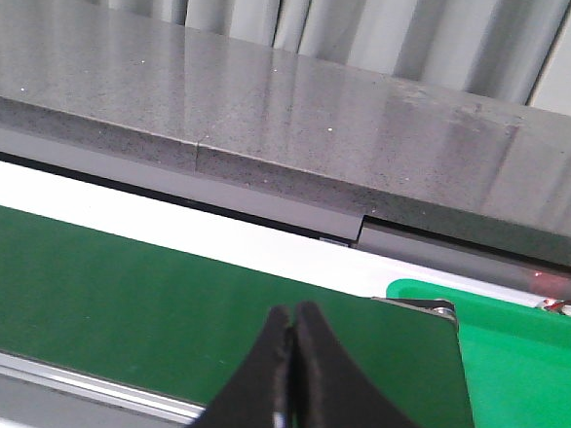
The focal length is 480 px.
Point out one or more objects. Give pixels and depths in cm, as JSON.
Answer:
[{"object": "glossy green plastic bin", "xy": [527, 378], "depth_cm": 48.0}]

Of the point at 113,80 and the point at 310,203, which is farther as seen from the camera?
the point at 113,80

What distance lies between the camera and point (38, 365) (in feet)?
1.039

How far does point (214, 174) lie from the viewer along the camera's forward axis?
60.0cm

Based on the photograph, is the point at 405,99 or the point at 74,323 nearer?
the point at 74,323

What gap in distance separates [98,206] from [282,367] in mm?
566

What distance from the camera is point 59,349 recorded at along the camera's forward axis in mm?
327

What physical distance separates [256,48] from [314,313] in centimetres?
104.3

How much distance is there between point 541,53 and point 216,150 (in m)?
0.828

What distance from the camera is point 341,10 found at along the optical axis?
3.483 feet

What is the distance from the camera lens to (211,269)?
425 mm

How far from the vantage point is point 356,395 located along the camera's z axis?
0.241 feet

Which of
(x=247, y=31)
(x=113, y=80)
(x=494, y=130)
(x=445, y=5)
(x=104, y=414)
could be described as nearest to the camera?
(x=104, y=414)

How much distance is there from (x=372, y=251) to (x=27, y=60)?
572 mm

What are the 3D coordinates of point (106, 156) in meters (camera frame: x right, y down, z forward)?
(-0.230, -0.075, 0.622)

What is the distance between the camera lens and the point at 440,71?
3.560 ft

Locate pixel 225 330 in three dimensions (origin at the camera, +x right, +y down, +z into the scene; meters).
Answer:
(-0.046, 0.089, 0.369)

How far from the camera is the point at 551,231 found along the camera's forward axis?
560 millimetres
